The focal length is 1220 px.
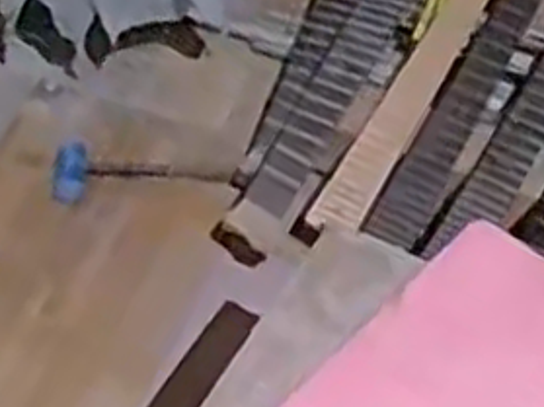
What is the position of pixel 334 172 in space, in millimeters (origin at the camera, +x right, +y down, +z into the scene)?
(69, -34, 1352)

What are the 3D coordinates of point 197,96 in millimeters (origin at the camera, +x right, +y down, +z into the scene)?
(-91, -131, 1488)

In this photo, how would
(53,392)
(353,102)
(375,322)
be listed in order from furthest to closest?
(353,102), (53,392), (375,322)

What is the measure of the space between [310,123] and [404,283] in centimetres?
54.6

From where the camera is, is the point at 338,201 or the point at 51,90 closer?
the point at 338,201

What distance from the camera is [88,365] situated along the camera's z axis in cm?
126.6

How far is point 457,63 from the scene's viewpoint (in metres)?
1.454

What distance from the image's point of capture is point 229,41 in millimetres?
1550

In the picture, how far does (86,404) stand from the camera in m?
1.239

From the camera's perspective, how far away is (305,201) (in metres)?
1.334

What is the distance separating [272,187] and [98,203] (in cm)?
21.0

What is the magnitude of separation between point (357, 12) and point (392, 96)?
0.146 meters

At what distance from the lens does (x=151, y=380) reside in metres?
1.255

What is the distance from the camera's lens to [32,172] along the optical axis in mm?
1440

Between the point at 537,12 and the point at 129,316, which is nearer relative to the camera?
the point at 129,316

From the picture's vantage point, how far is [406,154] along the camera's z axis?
136.9 cm

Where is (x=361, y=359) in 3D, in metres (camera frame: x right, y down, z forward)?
(0.061, 0.106, 0.831)

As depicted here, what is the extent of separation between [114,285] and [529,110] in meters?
0.519

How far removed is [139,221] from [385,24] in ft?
1.271

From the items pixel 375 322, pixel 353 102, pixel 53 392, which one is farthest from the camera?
pixel 353 102

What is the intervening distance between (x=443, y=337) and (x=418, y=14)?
2.363 feet

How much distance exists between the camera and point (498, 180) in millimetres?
1364

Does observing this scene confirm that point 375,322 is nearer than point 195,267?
Yes
